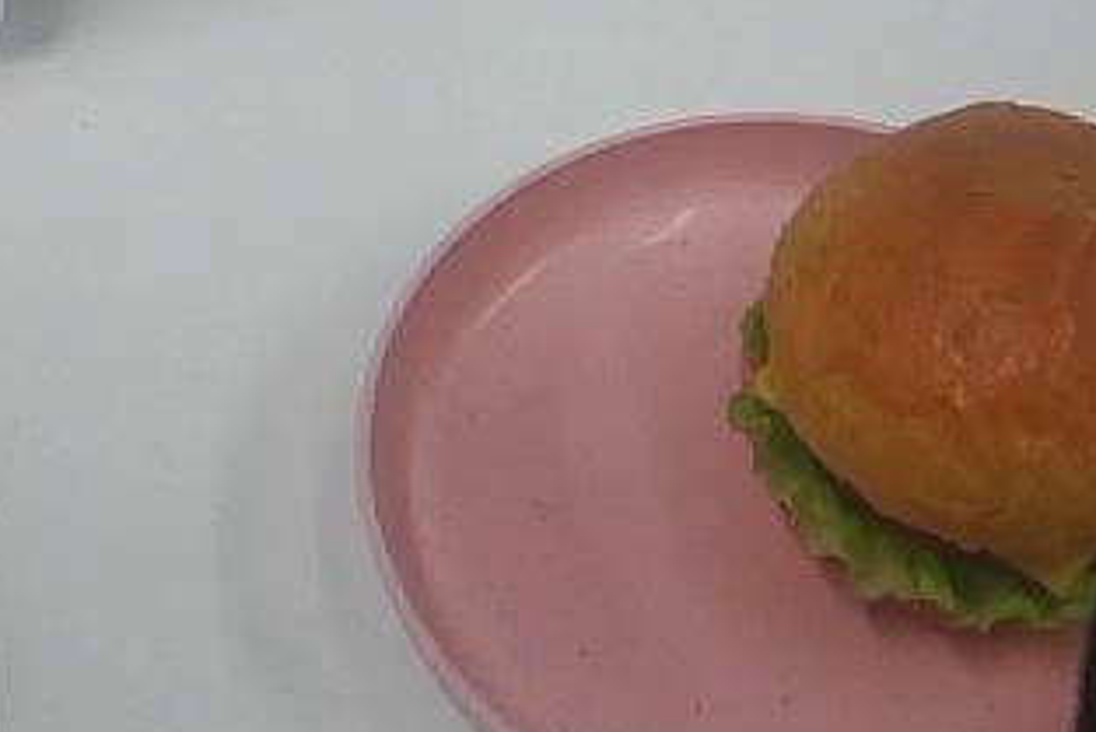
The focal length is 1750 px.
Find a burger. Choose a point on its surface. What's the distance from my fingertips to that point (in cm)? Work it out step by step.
Where the fingertips would meet: pixel (550, 693), depth ≈ 12.0 cm
Burger: pixel (1010, 341), depth ≈ 31.4 cm
Forward = object depth - fingertip depth = 31.4 - 12.0 = 19.4 cm
Right of the fingertips ≈ 8.3 cm
Down from the fingertips ≈ -1.3 cm
Total distance = √(forward² + right² + down²) = √(19.4² + 8.3² + (-1.3)²) = 21.1 cm
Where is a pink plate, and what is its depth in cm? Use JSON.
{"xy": [583, 544], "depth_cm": 38.5}
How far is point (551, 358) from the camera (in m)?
0.42
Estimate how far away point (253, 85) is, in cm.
49.4
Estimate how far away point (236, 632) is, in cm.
37.7
